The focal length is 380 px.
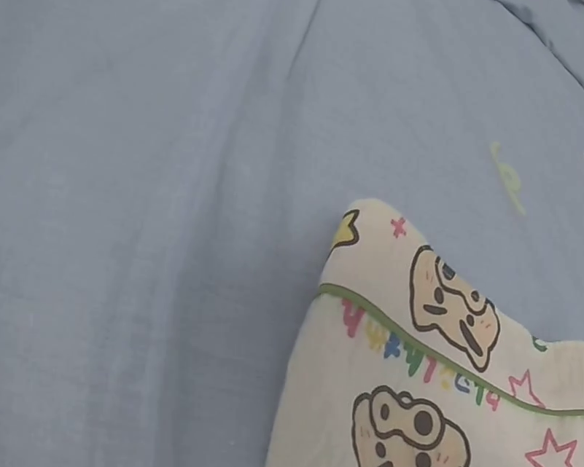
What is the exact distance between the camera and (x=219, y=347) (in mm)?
98

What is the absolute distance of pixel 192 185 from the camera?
0.395ft

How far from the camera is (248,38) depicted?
16.6 centimetres

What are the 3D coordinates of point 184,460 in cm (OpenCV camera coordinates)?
(-2.8, 5.0, 8.1)

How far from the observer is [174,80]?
0.14 metres

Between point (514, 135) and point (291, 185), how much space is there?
0.637ft

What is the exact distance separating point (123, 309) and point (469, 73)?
26.2cm

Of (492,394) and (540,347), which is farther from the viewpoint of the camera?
(540,347)

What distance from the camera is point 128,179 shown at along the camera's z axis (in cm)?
11.4

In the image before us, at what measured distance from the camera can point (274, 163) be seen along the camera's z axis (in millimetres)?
137

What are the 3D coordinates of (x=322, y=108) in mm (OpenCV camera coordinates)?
(11, -52, 163)

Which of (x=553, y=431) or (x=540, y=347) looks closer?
(x=553, y=431)

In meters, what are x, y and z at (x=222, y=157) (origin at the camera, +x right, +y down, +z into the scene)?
(-0.023, -0.024, 0.130)

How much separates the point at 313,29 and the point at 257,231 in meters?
0.12

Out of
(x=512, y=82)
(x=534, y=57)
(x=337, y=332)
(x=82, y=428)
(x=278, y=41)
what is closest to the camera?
(x=82, y=428)

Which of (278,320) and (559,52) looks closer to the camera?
(278,320)

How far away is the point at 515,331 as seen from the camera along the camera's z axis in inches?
5.66

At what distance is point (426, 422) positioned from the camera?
105 millimetres

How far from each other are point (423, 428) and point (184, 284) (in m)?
0.08

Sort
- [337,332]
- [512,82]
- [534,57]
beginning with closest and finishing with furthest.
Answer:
1. [337,332]
2. [512,82]
3. [534,57]

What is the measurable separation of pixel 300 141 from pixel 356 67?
0.07m

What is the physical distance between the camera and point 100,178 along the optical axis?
0.11m

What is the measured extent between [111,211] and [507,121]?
253 mm
